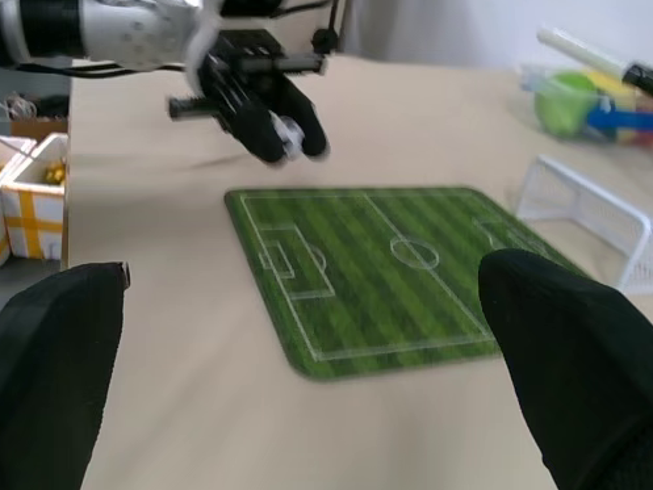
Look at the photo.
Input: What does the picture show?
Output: It shows a robot workspace with a toy soccer setup on a table and a second robot arm reaching in from the upper left.
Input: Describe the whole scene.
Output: A green mat printed like a soccer field lies on a pale tabletop, with a small white goal to its right. At the upper left, another robot arm holds a small whitish object in its gripper. Colorful items sit at the upper right, and white boxes with orange tape are off the table at the left.
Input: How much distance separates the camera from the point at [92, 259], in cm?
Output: 29.8 cm
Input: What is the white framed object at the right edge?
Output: A toy soccer goal
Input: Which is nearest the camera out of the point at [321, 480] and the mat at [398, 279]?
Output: The point at [321, 480]
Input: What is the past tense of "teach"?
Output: The past tense of "teach" is "taught".
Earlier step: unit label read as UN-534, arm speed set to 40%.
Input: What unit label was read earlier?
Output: UN-534
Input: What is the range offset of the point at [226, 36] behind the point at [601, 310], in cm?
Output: 27.6 cm
